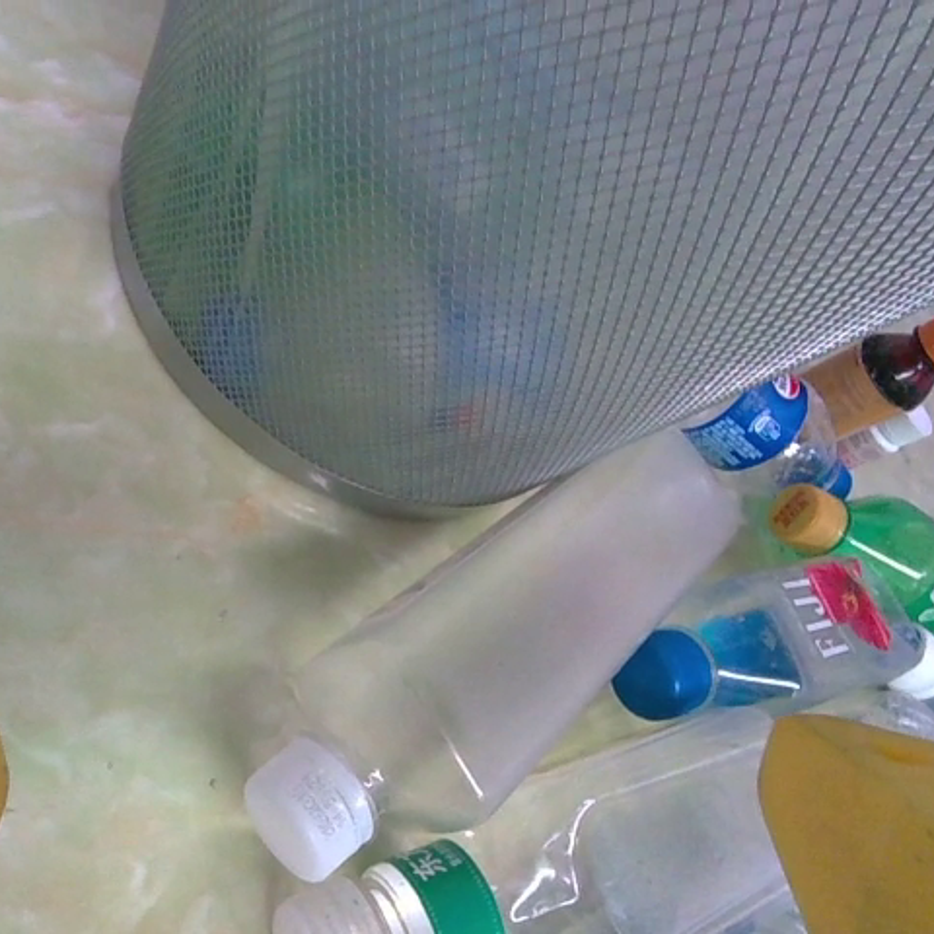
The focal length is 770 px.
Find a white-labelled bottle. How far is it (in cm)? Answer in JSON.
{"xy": [431, 711], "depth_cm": 19.2}
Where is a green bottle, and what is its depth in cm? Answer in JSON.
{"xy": [931, 569], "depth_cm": 35.2}
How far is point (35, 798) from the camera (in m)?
0.188
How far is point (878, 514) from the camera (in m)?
0.362
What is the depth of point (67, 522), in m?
0.218
